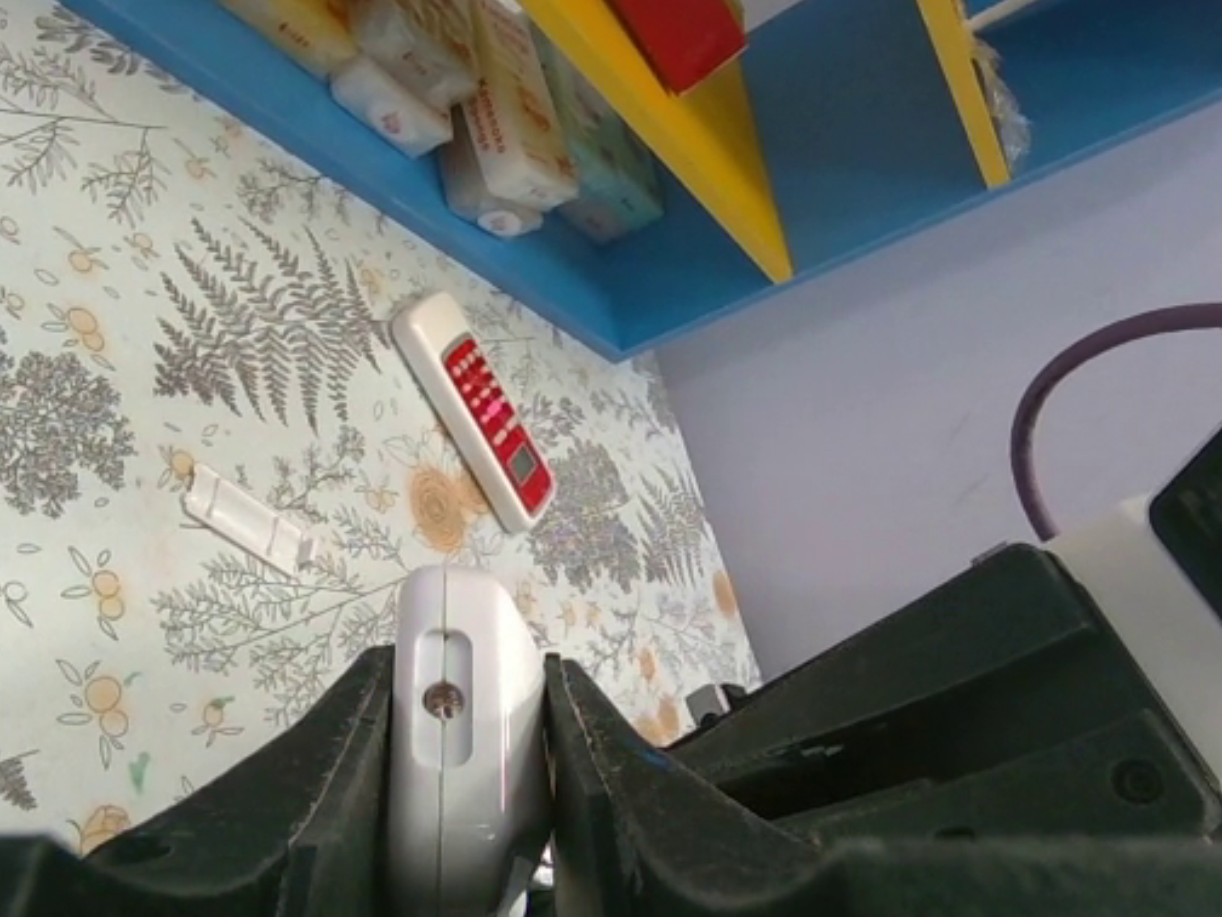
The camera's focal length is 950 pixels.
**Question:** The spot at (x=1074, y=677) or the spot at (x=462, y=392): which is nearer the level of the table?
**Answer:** The spot at (x=462, y=392)

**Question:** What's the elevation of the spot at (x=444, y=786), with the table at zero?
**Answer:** About 19.9 cm

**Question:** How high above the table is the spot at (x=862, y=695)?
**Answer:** About 22.2 cm

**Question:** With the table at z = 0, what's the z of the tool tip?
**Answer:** About 18.3 cm

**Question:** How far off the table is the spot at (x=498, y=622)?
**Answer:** About 20.3 cm

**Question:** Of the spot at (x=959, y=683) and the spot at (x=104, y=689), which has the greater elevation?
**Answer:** The spot at (x=959, y=683)

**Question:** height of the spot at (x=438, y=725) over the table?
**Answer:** About 19.8 cm

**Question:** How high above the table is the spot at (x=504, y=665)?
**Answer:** About 20.3 cm

